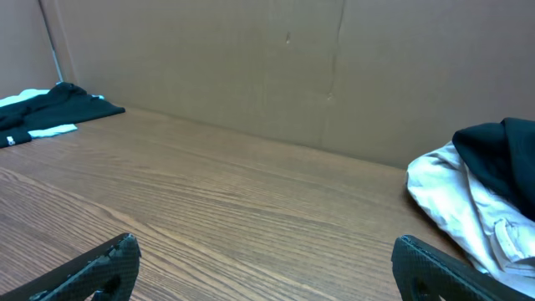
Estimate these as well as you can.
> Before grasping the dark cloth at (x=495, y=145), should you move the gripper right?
yep
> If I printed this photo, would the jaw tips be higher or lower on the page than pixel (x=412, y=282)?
higher
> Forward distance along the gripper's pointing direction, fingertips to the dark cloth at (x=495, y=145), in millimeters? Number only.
263
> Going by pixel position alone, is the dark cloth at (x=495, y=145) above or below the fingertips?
above
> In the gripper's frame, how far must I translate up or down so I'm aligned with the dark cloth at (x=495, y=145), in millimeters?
down: 75
